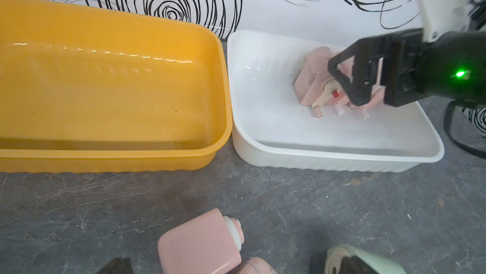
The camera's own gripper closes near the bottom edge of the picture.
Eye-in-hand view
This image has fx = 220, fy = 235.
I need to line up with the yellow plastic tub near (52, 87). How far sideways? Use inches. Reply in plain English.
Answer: The lateral move that lines the hand up with the yellow plastic tub near (52, 87) is 10.7 inches to the left.
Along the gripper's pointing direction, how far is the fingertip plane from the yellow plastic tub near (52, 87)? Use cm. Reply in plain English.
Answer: Along the gripper's pointing direction, the yellow plastic tub near (52, 87) lies ahead of the fingertips by 27.0 centimeters.
